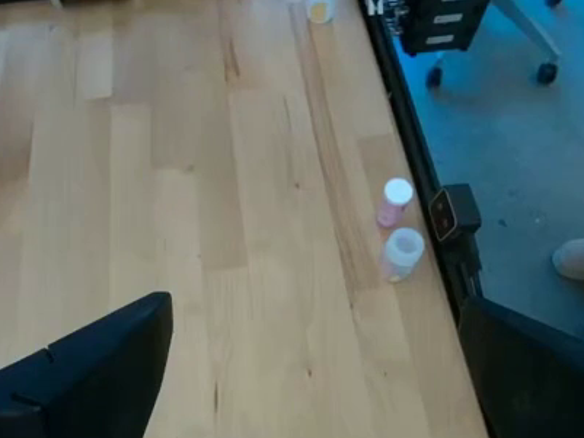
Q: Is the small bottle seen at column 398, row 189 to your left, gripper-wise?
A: No.
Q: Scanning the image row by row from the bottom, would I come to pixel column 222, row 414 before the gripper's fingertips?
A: Yes.
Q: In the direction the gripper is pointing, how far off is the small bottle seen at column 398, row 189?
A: ~33.6 centimetres.
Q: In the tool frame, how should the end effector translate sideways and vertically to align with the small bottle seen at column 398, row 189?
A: Right by 10.4 centimetres / down by 5.4 centimetres.
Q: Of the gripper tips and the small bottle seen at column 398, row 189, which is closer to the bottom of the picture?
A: The gripper tips.
